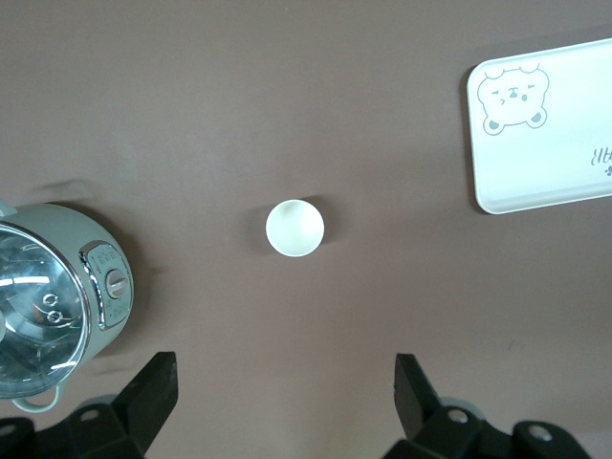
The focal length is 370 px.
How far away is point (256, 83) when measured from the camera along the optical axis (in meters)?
0.535

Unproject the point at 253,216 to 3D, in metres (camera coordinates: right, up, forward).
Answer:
(-0.085, 0.026, 0.573)

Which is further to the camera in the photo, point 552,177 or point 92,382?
point 92,382

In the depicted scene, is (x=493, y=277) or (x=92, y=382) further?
(x=92, y=382)

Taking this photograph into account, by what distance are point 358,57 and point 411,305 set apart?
0.387 meters

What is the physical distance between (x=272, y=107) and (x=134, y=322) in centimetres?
41.1

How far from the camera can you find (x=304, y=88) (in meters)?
0.537

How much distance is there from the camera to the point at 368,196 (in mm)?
566

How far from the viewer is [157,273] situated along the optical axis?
0.592m

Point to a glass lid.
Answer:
[48, 296]

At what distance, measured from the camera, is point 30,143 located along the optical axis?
1.818 ft

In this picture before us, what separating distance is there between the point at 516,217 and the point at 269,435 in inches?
21.68

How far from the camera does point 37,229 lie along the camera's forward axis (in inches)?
18.16

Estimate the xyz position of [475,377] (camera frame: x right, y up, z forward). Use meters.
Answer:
(0.282, -0.243, 0.622)

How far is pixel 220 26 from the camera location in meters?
0.521

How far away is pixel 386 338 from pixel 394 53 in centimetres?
44.0

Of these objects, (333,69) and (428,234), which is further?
(428,234)

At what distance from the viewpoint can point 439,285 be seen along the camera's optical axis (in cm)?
59.2
